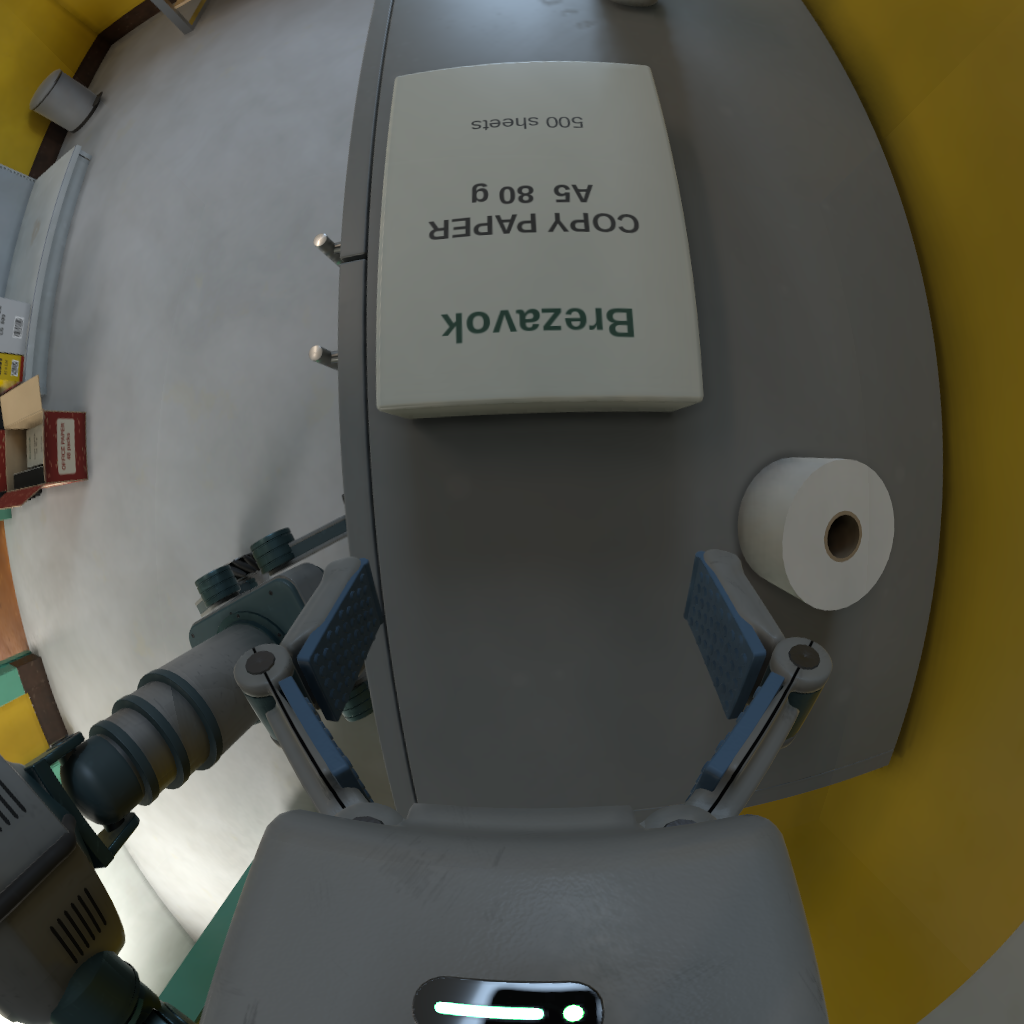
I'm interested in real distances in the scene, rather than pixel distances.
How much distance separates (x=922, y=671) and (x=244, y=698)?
814mm

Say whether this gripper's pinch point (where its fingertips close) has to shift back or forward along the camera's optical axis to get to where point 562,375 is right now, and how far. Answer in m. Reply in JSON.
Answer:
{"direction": "forward", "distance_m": 0.056}

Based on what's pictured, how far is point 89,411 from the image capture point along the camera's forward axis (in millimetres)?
1103

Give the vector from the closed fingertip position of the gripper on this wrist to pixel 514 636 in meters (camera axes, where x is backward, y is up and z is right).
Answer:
(-0.124, -0.050, -0.004)

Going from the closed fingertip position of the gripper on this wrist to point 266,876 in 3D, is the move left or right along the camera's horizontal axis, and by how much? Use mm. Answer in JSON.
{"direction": "left", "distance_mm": 36}

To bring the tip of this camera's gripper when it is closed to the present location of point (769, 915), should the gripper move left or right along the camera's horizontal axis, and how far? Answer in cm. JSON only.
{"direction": "right", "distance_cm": 2.3}

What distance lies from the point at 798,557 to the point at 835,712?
173mm

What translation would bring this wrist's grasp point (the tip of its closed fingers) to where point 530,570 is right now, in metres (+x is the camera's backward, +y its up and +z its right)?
(-0.119, -0.010, 0.004)

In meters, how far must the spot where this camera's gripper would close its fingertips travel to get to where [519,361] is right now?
0.105

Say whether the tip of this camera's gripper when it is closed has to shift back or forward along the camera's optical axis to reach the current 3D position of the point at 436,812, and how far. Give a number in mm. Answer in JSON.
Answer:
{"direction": "back", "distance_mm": 81}

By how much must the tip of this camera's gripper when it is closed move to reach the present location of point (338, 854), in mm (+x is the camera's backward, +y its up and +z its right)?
(92, -19, -27)

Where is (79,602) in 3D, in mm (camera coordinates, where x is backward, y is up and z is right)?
(-1204, -362, -1728)

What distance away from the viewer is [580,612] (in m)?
0.254

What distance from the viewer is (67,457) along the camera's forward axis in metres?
1.029

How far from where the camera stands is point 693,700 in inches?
10.13

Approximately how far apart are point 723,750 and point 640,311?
0.178 metres

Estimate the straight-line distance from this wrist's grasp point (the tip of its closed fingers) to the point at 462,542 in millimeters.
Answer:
124

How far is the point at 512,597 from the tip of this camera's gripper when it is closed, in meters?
0.124

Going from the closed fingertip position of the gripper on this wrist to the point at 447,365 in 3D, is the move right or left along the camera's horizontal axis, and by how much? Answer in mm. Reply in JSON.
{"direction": "left", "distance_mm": 35}

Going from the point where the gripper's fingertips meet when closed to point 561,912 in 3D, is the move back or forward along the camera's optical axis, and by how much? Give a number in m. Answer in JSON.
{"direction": "back", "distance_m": 0.098}
